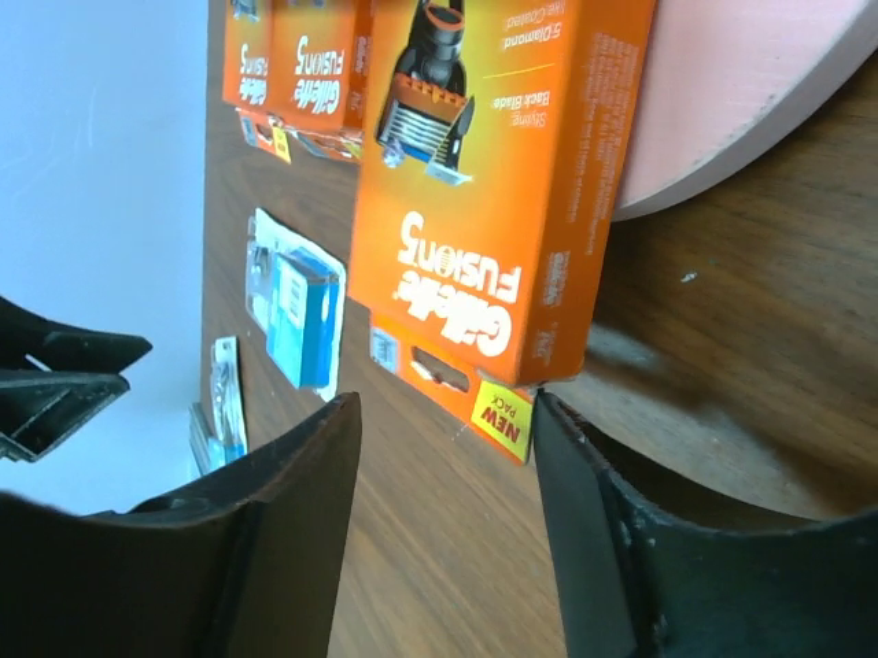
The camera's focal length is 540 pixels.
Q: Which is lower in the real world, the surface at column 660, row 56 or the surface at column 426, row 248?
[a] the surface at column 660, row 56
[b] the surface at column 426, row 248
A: a
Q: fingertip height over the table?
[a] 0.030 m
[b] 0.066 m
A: b
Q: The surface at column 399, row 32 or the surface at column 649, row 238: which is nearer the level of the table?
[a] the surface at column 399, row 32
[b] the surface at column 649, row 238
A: b
